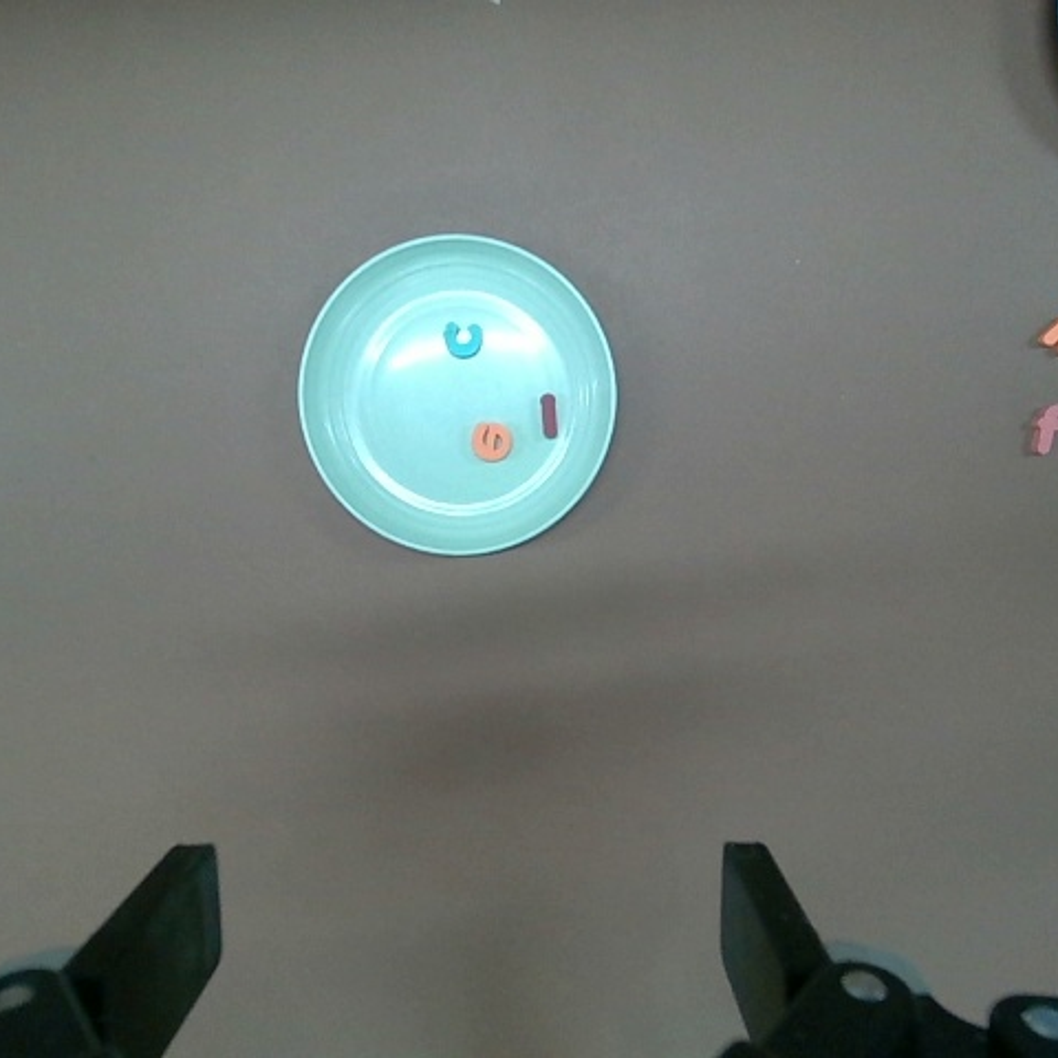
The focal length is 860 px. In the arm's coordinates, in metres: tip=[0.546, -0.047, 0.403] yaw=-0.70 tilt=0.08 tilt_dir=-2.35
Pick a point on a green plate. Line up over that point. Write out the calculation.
Green plate: at (459, 386)
Spot straight below the gripper: (515, 532)
Gap right in the picture ≈ -0.034 m
Gap up in the picture ≈ 0.093 m
Picture right, in the arm's axes = (cos(yaw), sin(yaw)) = (cos(-0.70), sin(-0.70)) = (0.765, -0.644)
Picture up, in the arm's axes = (-sin(yaw), cos(yaw)) = (0.644, 0.765)
Move = gap right · picture right + gap up · picture up = -0.034 · (0.765, -0.644) + 0.093 · (0.644, 0.765) = (0.034, 0.093) m
Target = tip + move = (0.546, -0.047) + (0.034, 0.093) = (0.580, 0.046) m
Length of the move = √(0.034² + 0.093²) = 0.099 m
Lined up already (within 0.02 m)? 0.099 ≥ 0.02, so no
